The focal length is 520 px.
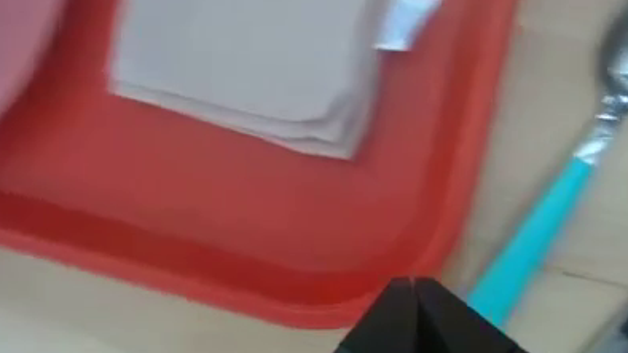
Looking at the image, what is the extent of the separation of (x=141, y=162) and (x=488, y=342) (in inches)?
8.58

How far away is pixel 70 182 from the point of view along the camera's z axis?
0.879ft

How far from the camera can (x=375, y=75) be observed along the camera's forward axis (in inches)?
8.71

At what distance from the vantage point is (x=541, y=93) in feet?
0.69

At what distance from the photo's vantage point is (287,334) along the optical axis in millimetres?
239

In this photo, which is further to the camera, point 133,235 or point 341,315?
point 133,235

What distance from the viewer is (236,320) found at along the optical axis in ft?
0.81

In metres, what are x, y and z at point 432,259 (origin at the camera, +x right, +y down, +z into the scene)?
(0.049, 0.034, 0.205)

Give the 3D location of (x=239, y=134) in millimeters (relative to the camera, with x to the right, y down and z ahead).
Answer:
(-33, -19, 244)

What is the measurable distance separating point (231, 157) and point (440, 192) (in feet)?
0.32

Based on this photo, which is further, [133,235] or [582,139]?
[133,235]

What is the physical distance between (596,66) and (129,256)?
8.59 inches

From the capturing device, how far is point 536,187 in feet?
0.69

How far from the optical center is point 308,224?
0.775ft

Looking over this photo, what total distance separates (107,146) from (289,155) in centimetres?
9.2

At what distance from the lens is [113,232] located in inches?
10.13

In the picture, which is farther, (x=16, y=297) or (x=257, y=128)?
(x=16, y=297)

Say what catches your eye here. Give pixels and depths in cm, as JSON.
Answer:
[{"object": "teal-handled spoon", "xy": [606, 131], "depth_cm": 20.2}]
